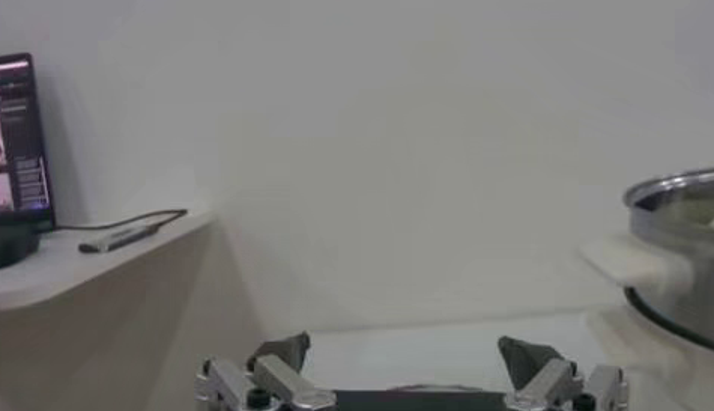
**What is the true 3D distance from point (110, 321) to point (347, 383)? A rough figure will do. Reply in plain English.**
approx 44 cm

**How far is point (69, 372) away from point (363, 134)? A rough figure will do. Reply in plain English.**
Somewhere around 63 cm.

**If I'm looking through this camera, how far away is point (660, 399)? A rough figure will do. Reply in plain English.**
Estimated at 33 cm.

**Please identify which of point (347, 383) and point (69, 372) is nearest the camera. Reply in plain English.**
Point (347, 383) is closer to the camera.

